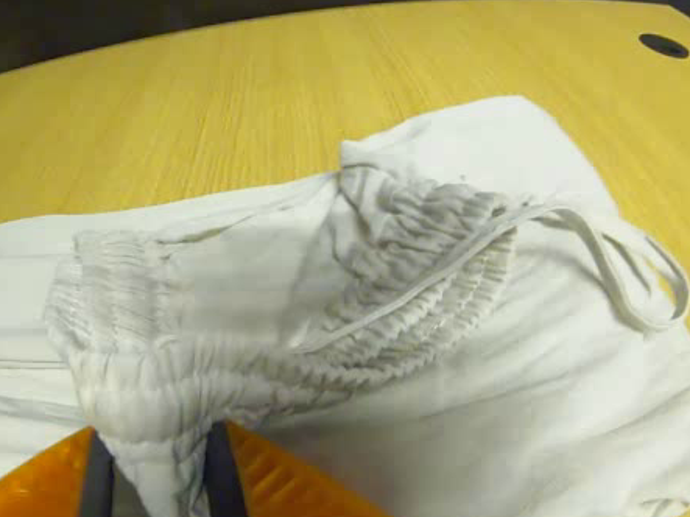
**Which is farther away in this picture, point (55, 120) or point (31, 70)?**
I think point (31, 70).

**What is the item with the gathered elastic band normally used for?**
Wearing

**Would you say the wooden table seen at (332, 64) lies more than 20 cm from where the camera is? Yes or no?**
Yes.

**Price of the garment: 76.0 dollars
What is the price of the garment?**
The garment's price is 76.0 dollars.

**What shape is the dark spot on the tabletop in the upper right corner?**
Oval

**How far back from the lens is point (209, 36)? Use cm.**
It's 40.6 cm away.

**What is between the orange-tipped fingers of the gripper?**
Gathered white fabric

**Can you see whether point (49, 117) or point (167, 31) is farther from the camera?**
It would be point (167, 31).

